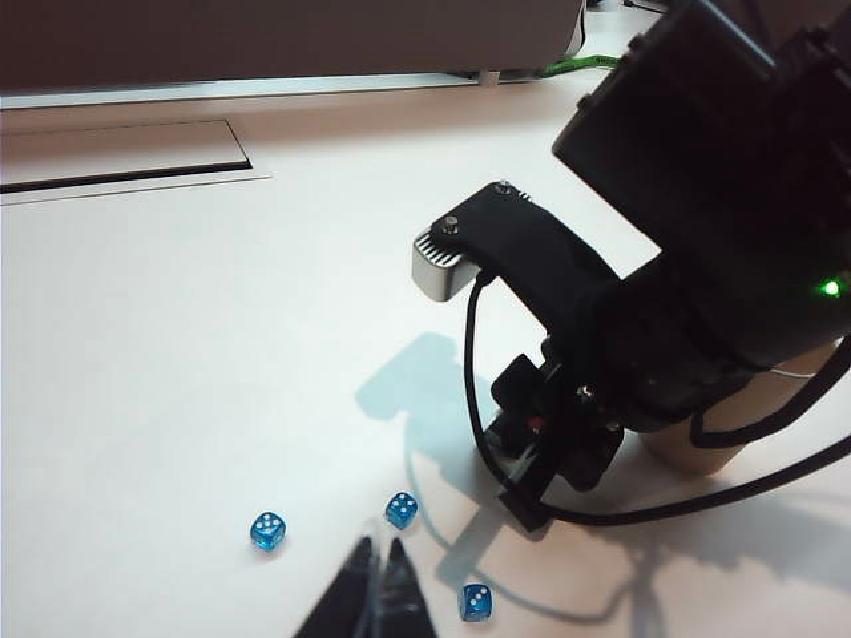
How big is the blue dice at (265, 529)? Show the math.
Physical size: about 1.4 cm
Opposite edges: (256, 520), (278, 542)
Size in the image = sqrt((278 - 256)^2 + (542 - 520)^2) = 31 px
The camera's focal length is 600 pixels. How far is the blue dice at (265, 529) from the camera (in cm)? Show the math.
Distance from the camera = focal length * physical size / size in the image = 600 * 1.4 / 31 = 27.1 cm
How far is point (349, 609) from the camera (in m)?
0.080
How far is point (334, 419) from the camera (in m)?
0.330
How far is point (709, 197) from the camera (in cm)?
16.9
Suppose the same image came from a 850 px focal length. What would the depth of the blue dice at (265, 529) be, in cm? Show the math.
Distance from the camera = focal length * physical size / size in the image = 850 * 1.4 / 31 = 38.4 cm
